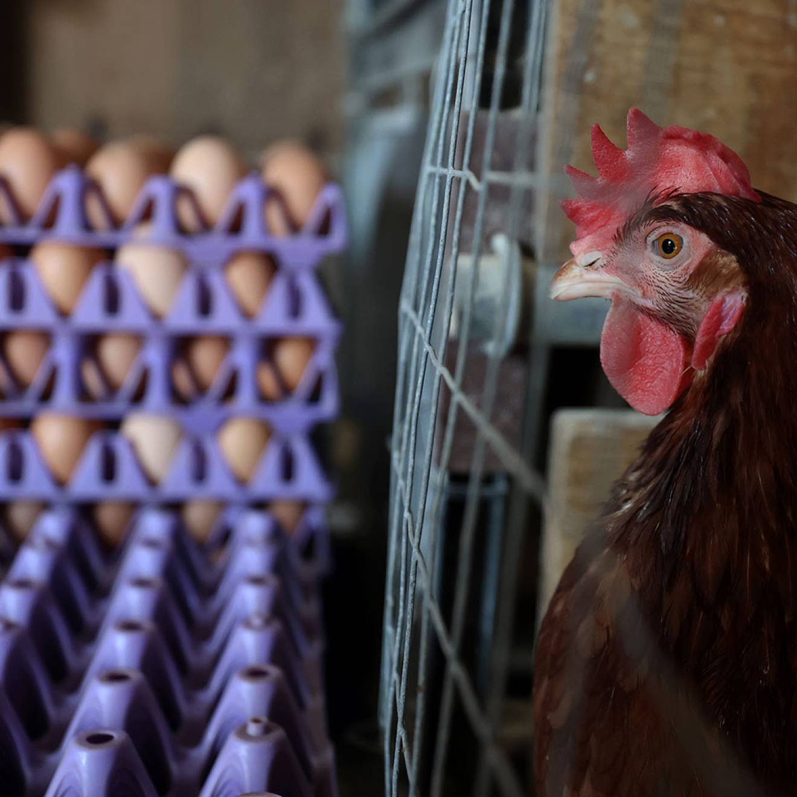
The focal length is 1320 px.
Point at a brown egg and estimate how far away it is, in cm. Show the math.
Pixel: (206, 176)
Opposite edges: (195, 231), (214, 136)
Span in pixels = sqrt((214 - 195)^2 + (231 - 136)^2) = 97 px
True span: about 5.2 cm
Depth = focal length * true span / span in pixels = 1320 * 5.2 / 97 = 70.8 cm
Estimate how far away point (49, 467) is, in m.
0.69
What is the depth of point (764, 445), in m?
0.31
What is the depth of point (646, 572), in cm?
32.6
